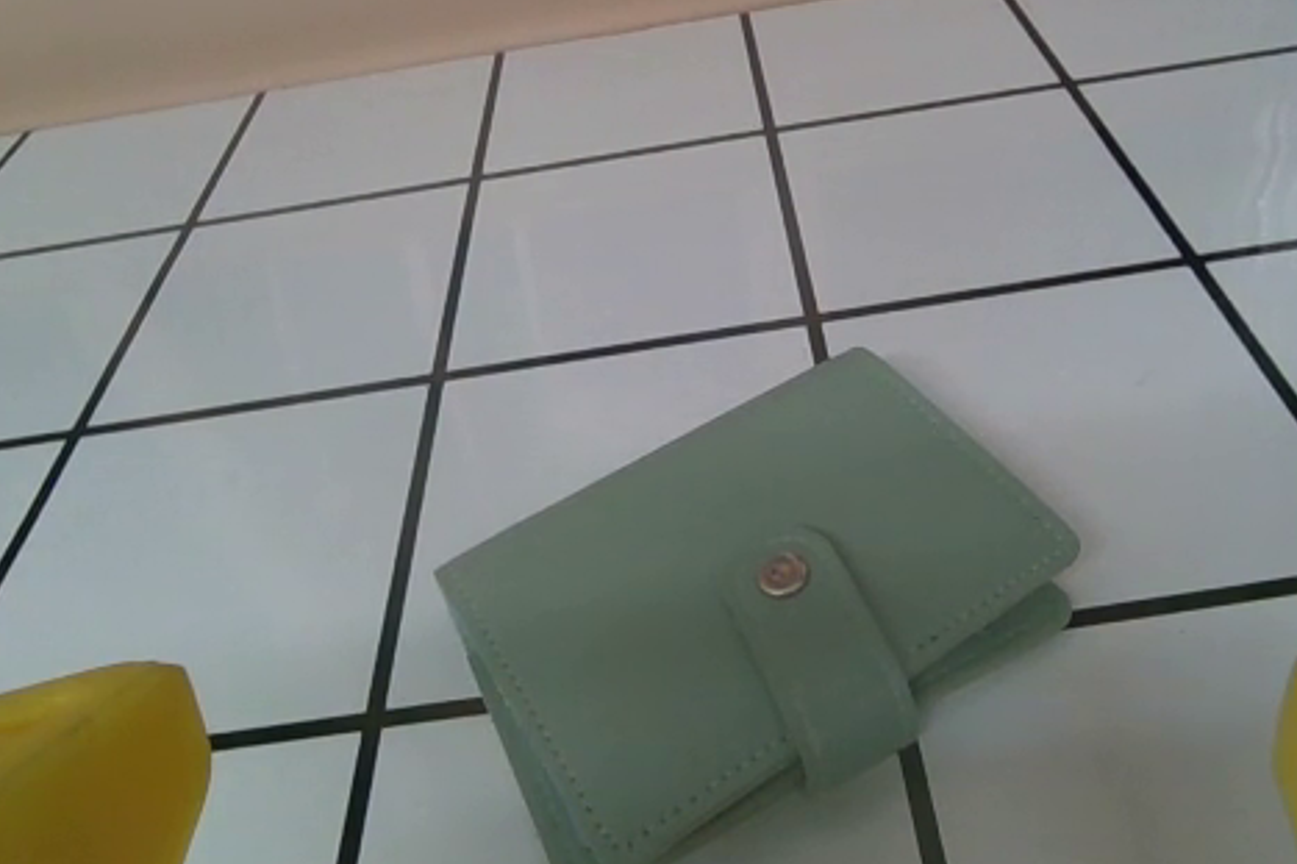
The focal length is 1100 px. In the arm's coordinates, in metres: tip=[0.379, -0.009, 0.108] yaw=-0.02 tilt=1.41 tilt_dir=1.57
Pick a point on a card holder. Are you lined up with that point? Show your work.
Card holder: pixel (662, 690)
Going straight down, the gripper lands: below the picture
Offset right in the picture ≈ -0.025 m
Offset up in the picture ≈ 0.066 m
Picture right, in the arm's axes = (cos(yaw), sin(yaw)) = (cos(-0.02), sin(-0.02)) = (1.000, -0.020)
Picture up, in the arm's axes = (-sin(yaw), cos(yaw)) = (0.020, 1.000)
Move = offset right × picture right + offset up × picture up = -0.025 × (1.000, -0.020) + 0.066 × (0.020, 1.000) = (-0.024, 0.067) m
Goal = tip + move = (0.379, -0.009) + (-0.024, 0.067) = (0.355, 0.058) m
Distance to move = √((-0.024)² + 0.067²) = 0.071 m
Lined up (within 0.02 m)? 0.071 ≥ 0.02, so no
